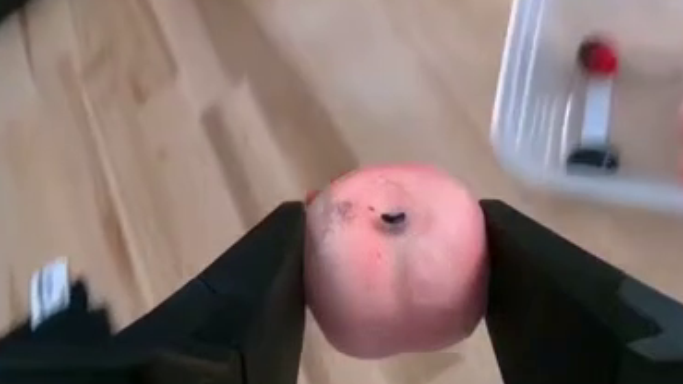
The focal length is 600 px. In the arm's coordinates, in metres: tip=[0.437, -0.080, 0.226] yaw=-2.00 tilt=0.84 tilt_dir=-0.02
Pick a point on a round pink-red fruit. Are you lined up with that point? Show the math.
Round pink-red fruit: at (397, 252)
Going straight down, the gripper lands at: (400, 227)
Gap right in the image ≈ 0.005 m
Gap up in the image ≈ -0.009 m
Image right, in the arm's axes = (cos(yaw), sin(yaw)) = (cos(-2.00), sin(-2.00)) = (-0.416, -0.909)
Image up, in the arm's axes = (-sin(yaw), cos(yaw)) = (0.909, -0.416)
Move = gap right × image right + gap up × image up = 0.005 × (-0.416, -0.909) + (-0.009) × (0.909, -0.416) = (-0.010, -0.001) m
Goal = tip + move = (0.437, -0.080) + (-0.010, -0.001) = (0.427, -0.081) m
Distance to move = √((-0.010)² + (-0.001)²) = 0.010 m
Lined up (within 0.02 m)? 0.010 < 0.02, so yes
